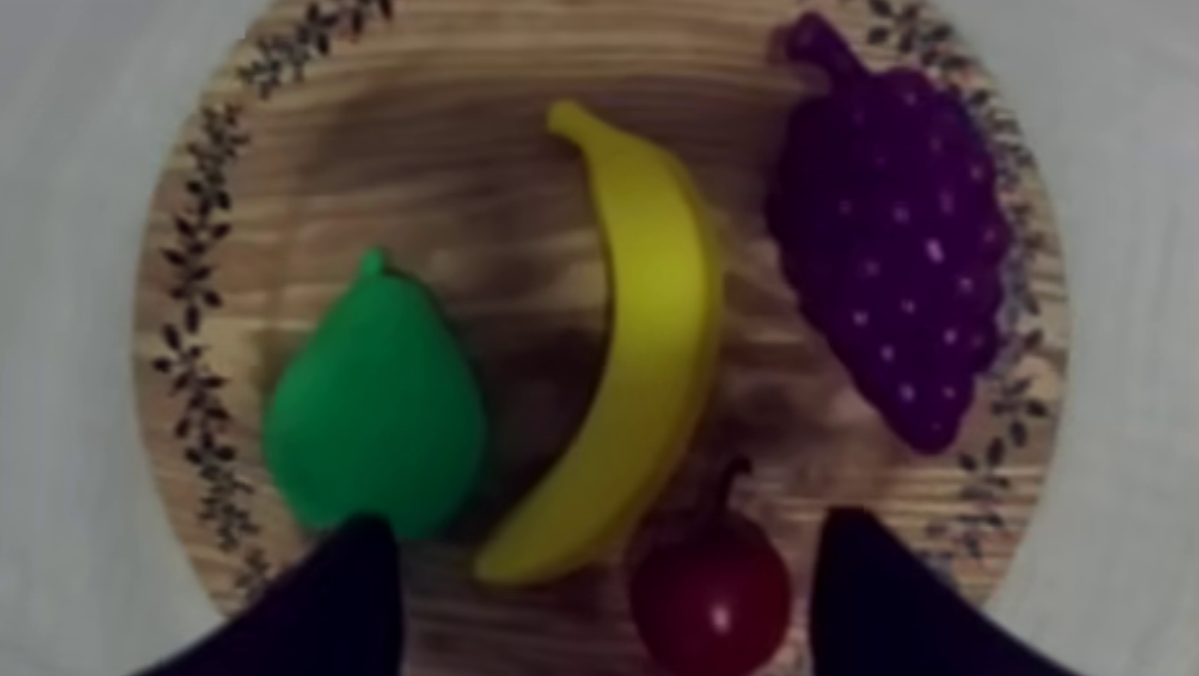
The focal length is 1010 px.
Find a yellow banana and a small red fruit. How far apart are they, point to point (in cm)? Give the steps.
Yellow banana: pixel (640, 377), depth ≈ 28.1 cm
Small red fruit: pixel (712, 599), depth ≈ 27.3 cm
Gap across the image ≈ 6.5 cm
Depth gap = 28.1 - 27.3 = 0.8 cm
Total distance = √(gap across the image² + depth gap²) = √(6.5² + 0.8²) = 6.5 cm
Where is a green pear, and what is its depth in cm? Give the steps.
Location: (375, 411)
Opposite edges: (307, 532), (451, 331)
Size in the image = √((451 - 307)² + (532 - 331)²) = 247 px
Physical size ≈ 7.2 cm
Depth = focal length × physical size / size in the image = 1010 × 7.2 / 247 = 29.4 cm
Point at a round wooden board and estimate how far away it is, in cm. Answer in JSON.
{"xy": [449, 156], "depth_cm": 31.4}
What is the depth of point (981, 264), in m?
0.262
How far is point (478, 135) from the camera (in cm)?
31.4
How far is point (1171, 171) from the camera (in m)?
0.316
